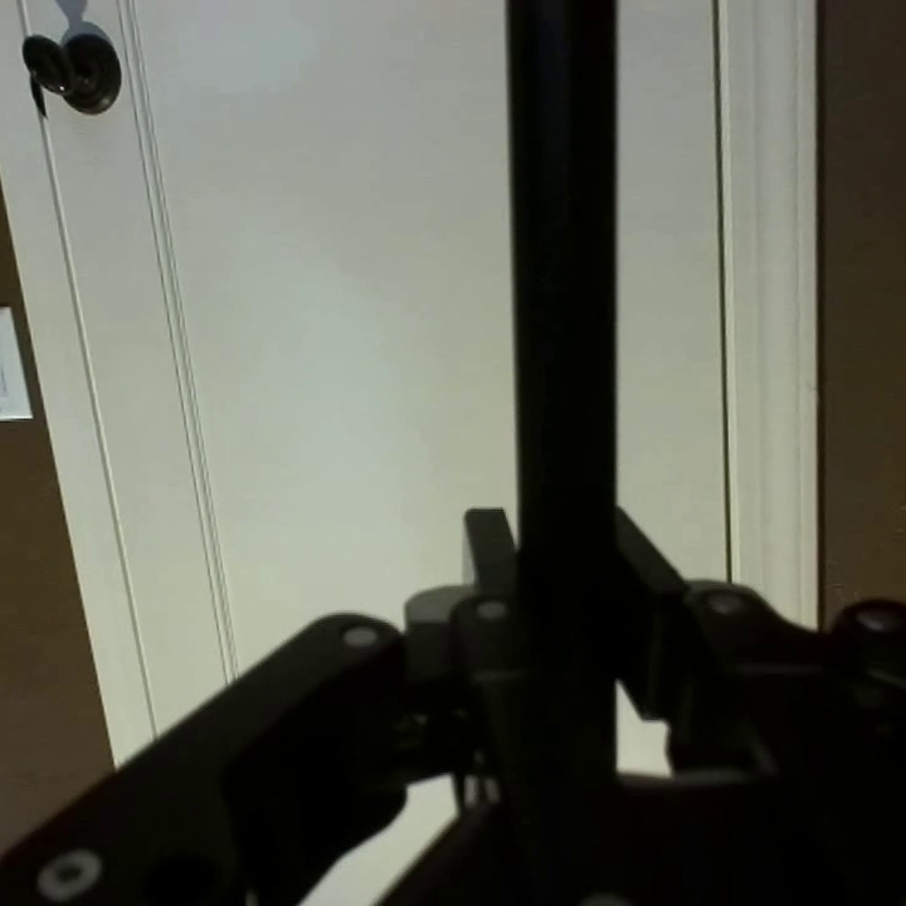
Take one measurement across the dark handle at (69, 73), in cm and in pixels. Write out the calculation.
True span ≈ 7.9 cm
Opposite edges: (30, 76), (121, 71)
Apparent span = √((121 - 30)² + (76 - 71)²) = 91 px
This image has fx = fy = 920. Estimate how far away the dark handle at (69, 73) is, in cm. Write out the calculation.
Depth = focal length · true span / apparent span = 920 · 7.9 / 91 = 79.9 cm
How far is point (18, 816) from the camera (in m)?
1.124
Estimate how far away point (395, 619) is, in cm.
85.6
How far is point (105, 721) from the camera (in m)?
1.035
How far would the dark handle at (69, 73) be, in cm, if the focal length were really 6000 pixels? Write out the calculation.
Depth = focal length · true span / apparent span = 6000 · 7.9 / 91 = 520.9 cm
